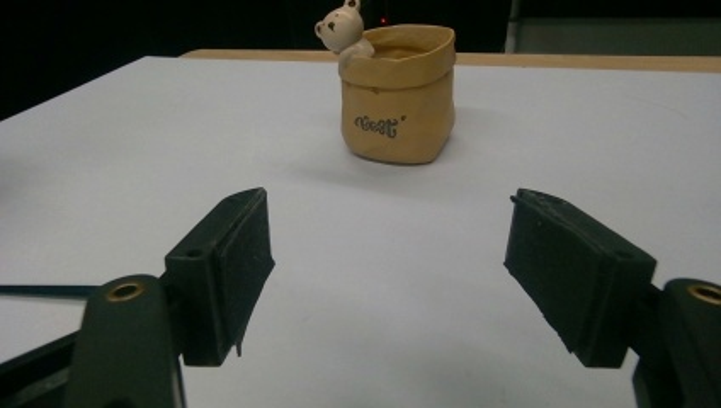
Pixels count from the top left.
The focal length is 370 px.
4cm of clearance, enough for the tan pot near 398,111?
nope

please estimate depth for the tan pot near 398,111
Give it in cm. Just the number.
23.5

